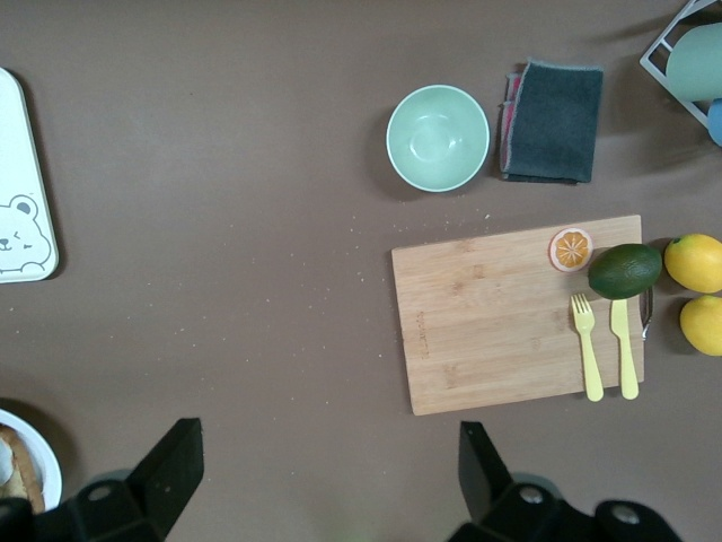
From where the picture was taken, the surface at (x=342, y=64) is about 21 inches away.
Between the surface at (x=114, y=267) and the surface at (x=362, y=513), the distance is 20 inches.
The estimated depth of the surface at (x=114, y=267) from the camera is 23 inches.
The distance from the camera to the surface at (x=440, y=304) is 23 inches.
